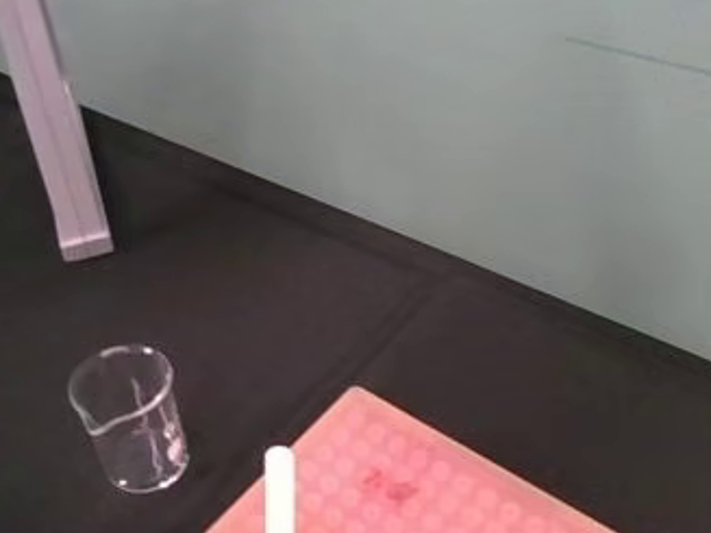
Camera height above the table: 290 mm
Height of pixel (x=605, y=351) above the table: 0 mm
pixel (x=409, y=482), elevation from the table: 53 mm
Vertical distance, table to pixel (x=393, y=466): 53 mm
